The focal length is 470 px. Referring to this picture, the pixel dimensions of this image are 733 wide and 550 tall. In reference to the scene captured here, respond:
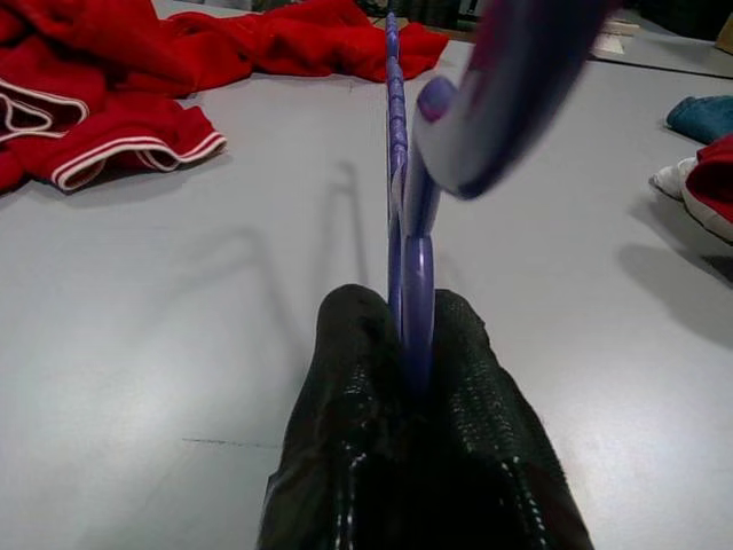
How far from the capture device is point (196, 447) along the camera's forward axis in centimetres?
15.9

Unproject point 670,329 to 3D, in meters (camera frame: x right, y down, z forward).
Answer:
(0.159, 0.029, 0.244)

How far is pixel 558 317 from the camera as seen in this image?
238mm

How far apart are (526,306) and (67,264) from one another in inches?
8.82

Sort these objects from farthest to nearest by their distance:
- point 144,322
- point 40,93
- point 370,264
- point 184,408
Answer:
point 40,93, point 370,264, point 144,322, point 184,408

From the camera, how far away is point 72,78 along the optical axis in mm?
326

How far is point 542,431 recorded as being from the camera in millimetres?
63

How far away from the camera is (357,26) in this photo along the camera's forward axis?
0.549 metres

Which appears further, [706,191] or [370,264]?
[706,191]

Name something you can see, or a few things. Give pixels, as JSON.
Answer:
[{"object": "thin purple bar", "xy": [403, 206]}]

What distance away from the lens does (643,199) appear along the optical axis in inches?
14.11

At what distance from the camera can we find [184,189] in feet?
0.924

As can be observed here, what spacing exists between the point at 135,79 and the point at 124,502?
324 mm

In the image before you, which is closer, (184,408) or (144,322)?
(184,408)

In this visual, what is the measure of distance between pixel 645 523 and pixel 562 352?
0.248 ft

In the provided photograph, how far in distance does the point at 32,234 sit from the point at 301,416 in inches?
9.11

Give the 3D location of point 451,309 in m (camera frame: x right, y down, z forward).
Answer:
(0.014, 0.006, 0.078)

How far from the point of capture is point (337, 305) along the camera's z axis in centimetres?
8.5
